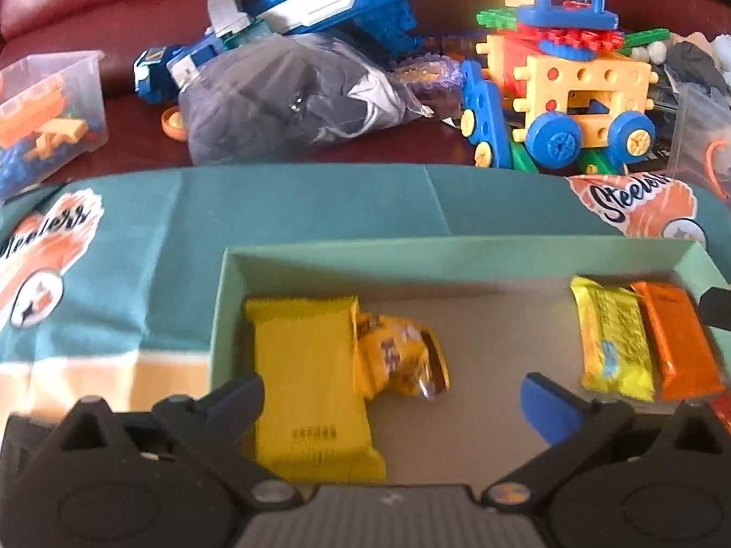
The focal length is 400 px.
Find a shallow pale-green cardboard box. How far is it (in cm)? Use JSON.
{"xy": [457, 258], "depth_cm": 25.1}
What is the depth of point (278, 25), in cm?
48.3
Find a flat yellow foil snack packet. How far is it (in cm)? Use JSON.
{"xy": [311, 383], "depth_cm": 20.6}
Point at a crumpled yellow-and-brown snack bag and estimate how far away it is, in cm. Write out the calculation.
Location: (400, 358)
Edges: (402, 318), (402, 394)
Span in pixels = 394 - 318 = 76 px
Actual span ≈ 4.3 cm
Distance from the camera = focal length × actual span / span in pixels = 400 × 4.3 / 76 = 22.6 cm
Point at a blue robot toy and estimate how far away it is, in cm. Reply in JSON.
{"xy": [305, 23], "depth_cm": 48.8}
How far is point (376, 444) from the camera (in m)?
0.21
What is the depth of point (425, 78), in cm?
51.4
